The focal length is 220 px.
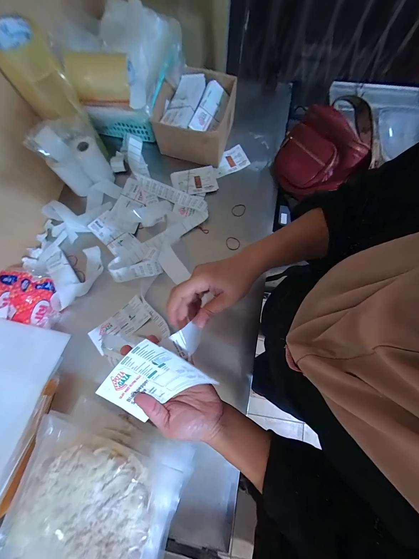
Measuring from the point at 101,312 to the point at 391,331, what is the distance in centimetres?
59.9

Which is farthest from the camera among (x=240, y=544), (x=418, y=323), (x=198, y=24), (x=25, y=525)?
(x=240, y=544)

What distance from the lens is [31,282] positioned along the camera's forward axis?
48.8 centimetres

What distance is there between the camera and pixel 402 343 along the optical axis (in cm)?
14.3

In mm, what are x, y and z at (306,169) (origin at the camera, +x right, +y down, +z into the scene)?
(240, -271, 537)

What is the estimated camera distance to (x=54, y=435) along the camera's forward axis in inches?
13.83

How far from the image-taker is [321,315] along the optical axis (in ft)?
0.76

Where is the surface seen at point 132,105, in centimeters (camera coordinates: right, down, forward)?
(-18.7, -42.2, 52.8)

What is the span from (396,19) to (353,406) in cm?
132.6

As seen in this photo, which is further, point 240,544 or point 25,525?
point 240,544

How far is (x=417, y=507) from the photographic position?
0.445 feet

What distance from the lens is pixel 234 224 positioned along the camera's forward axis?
24.35 inches

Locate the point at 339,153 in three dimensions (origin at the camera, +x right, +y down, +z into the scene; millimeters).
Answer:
(291, -283, 488)

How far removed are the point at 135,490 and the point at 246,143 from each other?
823 millimetres

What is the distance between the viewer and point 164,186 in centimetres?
58.2

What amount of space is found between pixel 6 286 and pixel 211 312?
491 mm

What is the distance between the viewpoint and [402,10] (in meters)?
0.76

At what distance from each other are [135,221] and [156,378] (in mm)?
419

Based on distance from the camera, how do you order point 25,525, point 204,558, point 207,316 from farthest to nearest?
point 204,558
point 25,525
point 207,316

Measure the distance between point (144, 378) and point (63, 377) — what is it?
379 millimetres

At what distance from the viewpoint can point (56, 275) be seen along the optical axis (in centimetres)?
50.6

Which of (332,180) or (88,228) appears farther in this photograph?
(88,228)

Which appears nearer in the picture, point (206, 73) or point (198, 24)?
point (206, 73)
